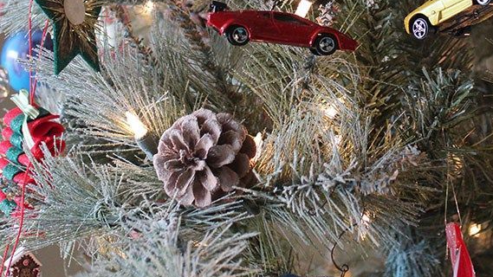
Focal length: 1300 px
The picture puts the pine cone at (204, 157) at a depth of 24.8 inches.
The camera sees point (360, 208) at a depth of 24.5 inches.
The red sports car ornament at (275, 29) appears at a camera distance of 25.0 inches.
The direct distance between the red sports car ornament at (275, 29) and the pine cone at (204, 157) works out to 2.8 inches.
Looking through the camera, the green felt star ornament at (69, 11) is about 24.9 inches away.
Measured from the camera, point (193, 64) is 27.8 inches away.
